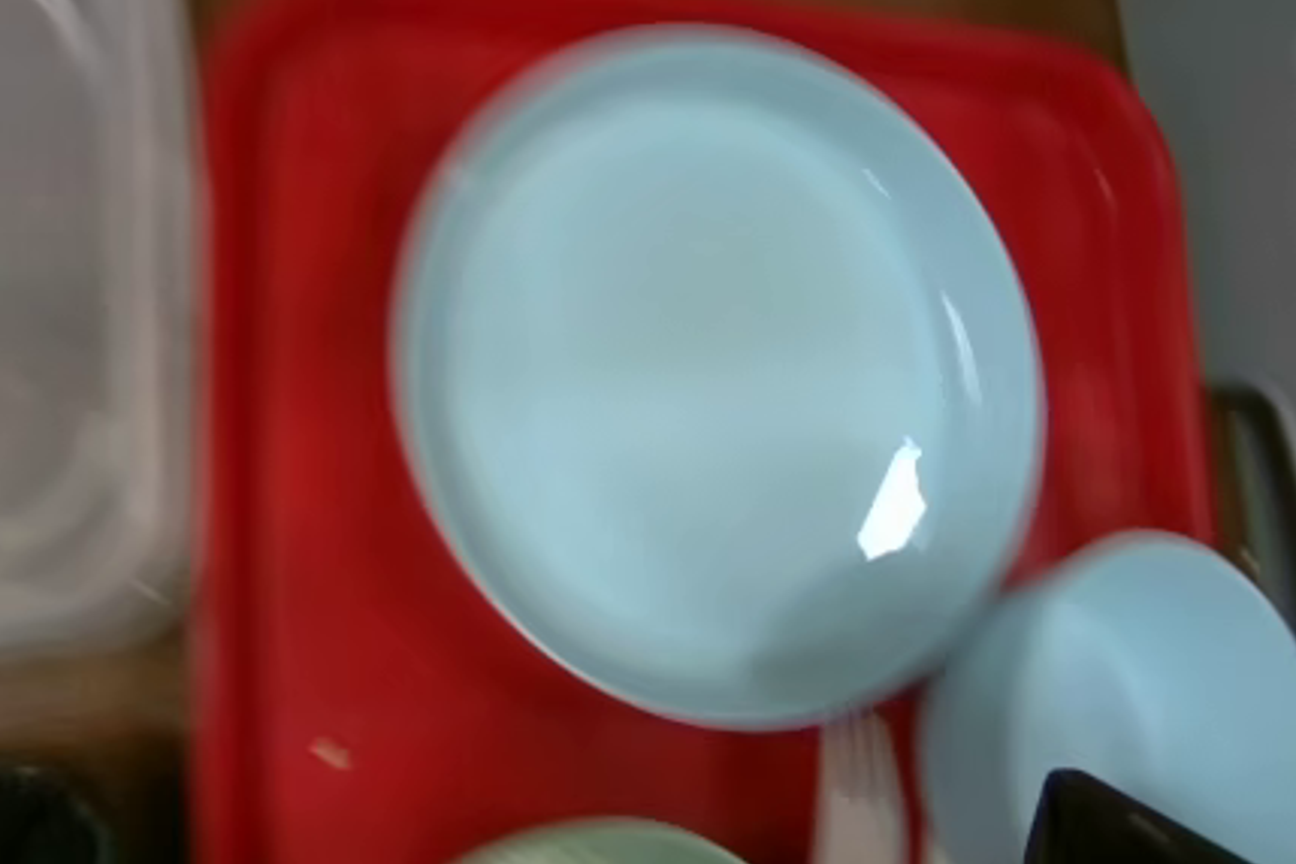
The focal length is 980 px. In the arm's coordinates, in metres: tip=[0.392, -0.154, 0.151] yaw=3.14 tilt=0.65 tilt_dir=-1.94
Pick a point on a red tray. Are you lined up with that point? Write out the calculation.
Red tray: at (400, 738)
Going straight down, the gripper lands at: (388, 696)
Error right in the picture ≈ 0.003 m
Error up in the picture ≈ -0.010 m
Picture right, in the arm's axes = (cos(yaw), sin(yaw)) = (cos(3.14), sin(3.14)) = (-1.000, 0.002)
Picture up, in the arm's axes = (-sin(yaw), cos(yaw)) = (-0.002, -1.000)
Move = error right · picture right + error up · picture up = 0.003 · (-1.000, 0.002) + (-0.010) · (-0.002, -1.000) = (-0.003, 0.010) m
New position = tip + move = (0.392, -0.154) + (-0.003, 0.010) = (0.389, -0.144) m
Distance to move = √((-0.003)² + 0.010²) = 0.010 m
Lined up (within 0.02 m)? 0.010 < 0.02, so yes
